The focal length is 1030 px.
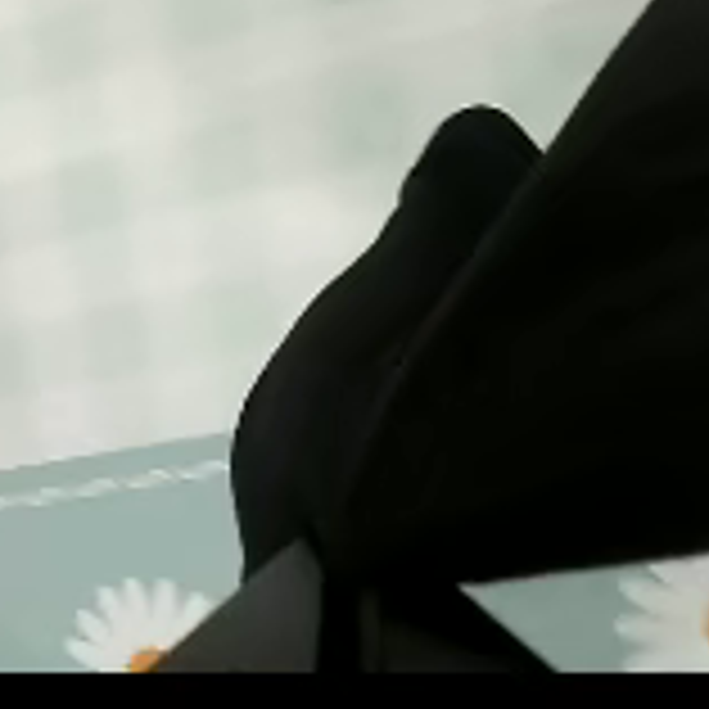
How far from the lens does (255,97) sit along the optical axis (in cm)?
51.8

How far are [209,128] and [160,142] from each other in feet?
0.095

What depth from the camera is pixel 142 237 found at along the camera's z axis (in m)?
0.546

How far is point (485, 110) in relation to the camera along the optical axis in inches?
18.90

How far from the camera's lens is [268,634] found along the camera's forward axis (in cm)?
14.1

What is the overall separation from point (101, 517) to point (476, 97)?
0.306m

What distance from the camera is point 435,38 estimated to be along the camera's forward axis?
0.489 meters

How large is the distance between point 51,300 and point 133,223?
0.068 meters

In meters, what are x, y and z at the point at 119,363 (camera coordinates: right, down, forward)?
(-0.128, 0.005, 0.562)

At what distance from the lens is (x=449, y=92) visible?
0.491 m

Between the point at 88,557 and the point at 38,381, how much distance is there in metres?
0.104

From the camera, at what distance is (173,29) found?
52.3 centimetres

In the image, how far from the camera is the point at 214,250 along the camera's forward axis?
0.535m

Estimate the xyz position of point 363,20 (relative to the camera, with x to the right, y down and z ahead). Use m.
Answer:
(0.004, -0.161, 0.498)

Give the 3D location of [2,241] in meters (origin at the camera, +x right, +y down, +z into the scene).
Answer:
(-0.196, -0.063, 0.573)

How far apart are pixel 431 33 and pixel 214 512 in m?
0.271

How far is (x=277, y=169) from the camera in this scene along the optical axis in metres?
0.519

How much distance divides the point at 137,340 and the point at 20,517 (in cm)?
13.3
